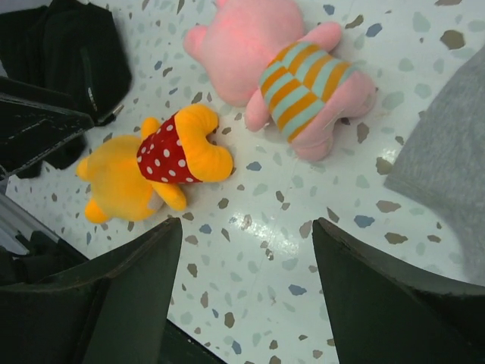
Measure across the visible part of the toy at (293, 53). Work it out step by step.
True size ~ 10.6 cm
Edge pixels: (245, 105), (321, 24)
Size in the image = sqrt((321 - 245)**2 + (105 - 24)**2) = 111 px
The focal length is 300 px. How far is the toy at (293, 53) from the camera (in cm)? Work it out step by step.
Distance from the camera = focal length * true size / size in the image = 300 * 10.6 / 111 = 28.6 cm
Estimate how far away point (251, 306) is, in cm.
34.6
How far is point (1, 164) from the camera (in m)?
0.227
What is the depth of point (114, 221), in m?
0.462
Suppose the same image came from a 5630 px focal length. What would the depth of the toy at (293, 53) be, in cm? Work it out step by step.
Distance from the camera = focal length * true size / size in the image = 5630 * 10.6 / 111 = 537.6 cm
